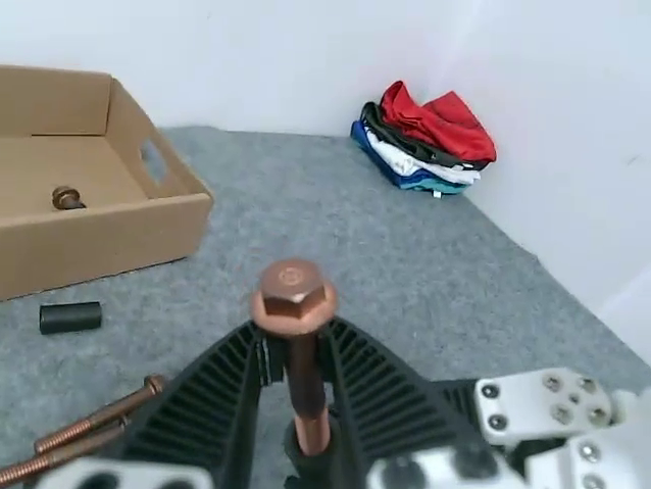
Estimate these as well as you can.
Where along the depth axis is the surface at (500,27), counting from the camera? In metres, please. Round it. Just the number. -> 0.60
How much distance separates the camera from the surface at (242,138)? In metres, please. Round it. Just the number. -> 0.42
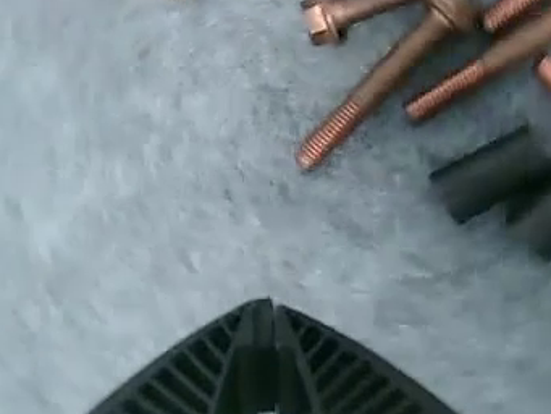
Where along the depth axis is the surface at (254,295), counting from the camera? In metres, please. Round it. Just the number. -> 0.21
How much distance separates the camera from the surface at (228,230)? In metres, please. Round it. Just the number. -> 0.21
